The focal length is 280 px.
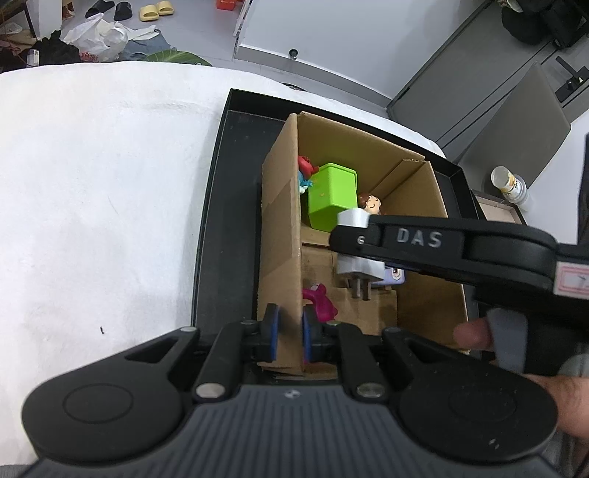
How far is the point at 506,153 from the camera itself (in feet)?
1.777

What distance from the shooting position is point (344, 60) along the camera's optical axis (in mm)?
1152

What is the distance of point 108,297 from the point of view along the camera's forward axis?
0.190 metres

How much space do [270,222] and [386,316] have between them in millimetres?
160

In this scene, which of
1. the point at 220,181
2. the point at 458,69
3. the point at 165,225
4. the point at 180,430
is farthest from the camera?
the point at 458,69

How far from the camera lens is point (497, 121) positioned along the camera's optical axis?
0.469 meters

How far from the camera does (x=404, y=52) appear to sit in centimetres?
106.5

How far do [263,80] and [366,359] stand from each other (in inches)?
16.08

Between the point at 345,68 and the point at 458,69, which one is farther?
the point at 345,68

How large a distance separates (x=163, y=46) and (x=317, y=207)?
129.8 centimetres

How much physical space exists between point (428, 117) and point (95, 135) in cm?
138.2

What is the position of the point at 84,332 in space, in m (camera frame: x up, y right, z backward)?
(-0.072, -0.170, -0.170)

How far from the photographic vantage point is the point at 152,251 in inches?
8.69

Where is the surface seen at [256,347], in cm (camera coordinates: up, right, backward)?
(-3.8, -1.3, -9.7)

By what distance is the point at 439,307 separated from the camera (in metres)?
0.217

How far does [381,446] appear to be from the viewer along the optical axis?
4.1 centimetres

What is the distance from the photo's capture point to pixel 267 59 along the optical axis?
1.124m

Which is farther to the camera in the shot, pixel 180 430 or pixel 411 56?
pixel 411 56

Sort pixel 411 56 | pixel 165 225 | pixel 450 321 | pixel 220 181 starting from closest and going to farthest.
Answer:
pixel 450 321 < pixel 165 225 < pixel 220 181 < pixel 411 56

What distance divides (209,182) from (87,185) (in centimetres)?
13.1

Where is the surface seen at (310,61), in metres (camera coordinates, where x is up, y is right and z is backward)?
(0.940, 0.103, -1.170)

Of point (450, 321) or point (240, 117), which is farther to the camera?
point (240, 117)

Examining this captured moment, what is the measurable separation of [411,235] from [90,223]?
25.6cm
